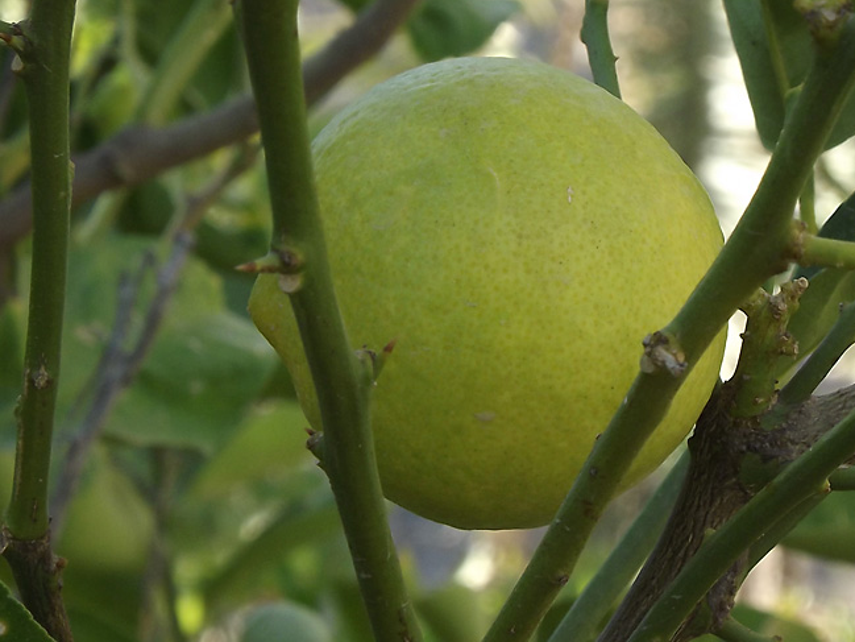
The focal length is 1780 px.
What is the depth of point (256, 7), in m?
0.210
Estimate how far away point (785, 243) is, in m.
0.222
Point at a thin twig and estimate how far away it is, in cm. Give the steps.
Position in the image: (120, 335)
Opposite edges: (52, 527), (247, 148)
Size in pixels = √((247 - 52)² + (527 - 148)²) = 426 px
Actual size ≈ 8.5 cm
Distance = focal length · actual size / size in pixels = 1780 · 8.5 / 426 = 35.5 cm
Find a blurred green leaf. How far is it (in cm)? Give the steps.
Position in the image: (195, 384)
Opposite edges: (127, 440), (254, 328)
Size in pixels = √((254 - 127)² + (440 - 328)²) = 169 px
Actual size ≈ 4.1 cm
Distance = focal length · actual size / size in pixels = 1780 · 4.1 / 169 = 43.2 cm
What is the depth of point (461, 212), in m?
0.250
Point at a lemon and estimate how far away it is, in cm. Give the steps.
Position in the image: (502, 280)
Opposite edges: (498, 525), (502, 62)
Size in pixels = √((502 - 498)² + (525 - 62)²) = 463 px
Actual size ≈ 6.6 cm
Distance = focal length · actual size / size in pixels = 1780 · 6.6 / 463 = 25.4 cm
